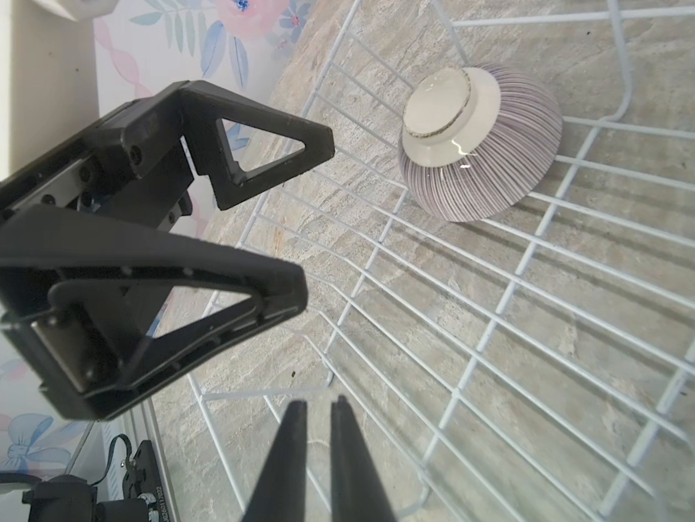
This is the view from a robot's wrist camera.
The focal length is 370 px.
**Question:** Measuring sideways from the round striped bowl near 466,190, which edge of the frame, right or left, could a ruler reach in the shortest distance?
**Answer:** Right

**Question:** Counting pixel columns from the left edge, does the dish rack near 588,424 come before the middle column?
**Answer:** No

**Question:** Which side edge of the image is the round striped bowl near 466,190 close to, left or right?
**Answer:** Right

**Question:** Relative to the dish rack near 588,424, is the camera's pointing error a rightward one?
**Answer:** No

